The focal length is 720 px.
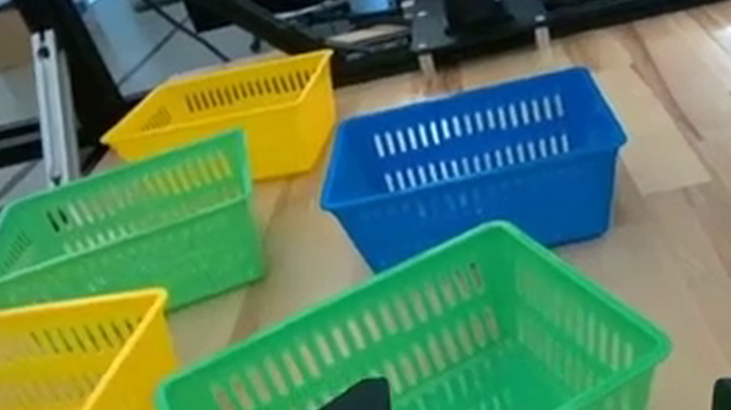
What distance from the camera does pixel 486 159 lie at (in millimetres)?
438

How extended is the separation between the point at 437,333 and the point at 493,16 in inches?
17.12

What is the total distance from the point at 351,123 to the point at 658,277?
0.653ft

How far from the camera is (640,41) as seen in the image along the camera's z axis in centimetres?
59.9

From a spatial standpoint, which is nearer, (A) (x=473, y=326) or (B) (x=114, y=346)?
(A) (x=473, y=326)

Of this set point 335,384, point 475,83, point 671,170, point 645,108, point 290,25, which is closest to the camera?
point 335,384

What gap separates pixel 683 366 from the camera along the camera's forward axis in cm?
27.6

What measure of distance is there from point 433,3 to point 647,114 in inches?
12.87

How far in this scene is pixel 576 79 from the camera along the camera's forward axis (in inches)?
16.30

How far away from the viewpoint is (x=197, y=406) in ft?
0.885

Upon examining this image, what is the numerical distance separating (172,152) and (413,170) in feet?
0.513

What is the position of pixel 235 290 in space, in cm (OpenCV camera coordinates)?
(-7.3, 5.0, 43.1)

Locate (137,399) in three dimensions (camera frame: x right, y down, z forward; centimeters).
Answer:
(-9.3, 8.2, 31.5)

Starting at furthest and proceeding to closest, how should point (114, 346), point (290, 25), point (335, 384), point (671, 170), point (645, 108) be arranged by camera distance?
1. point (290, 25)
2. point (645, 108)
3. point (671, 170)
4. point (114, 346)
5. point (335, 384)

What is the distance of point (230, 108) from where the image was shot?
62.9cm

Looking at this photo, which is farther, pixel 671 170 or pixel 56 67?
pixel 56 67

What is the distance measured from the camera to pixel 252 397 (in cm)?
27.8

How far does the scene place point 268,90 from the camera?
2.027 feet

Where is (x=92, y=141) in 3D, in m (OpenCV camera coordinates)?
(-0.236, -0.053, 0.702)

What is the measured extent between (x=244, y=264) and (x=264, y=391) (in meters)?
0.151

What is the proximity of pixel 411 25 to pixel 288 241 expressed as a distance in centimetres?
34.1

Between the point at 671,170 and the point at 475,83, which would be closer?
the point at 671,170

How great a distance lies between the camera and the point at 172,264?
0.416 metres
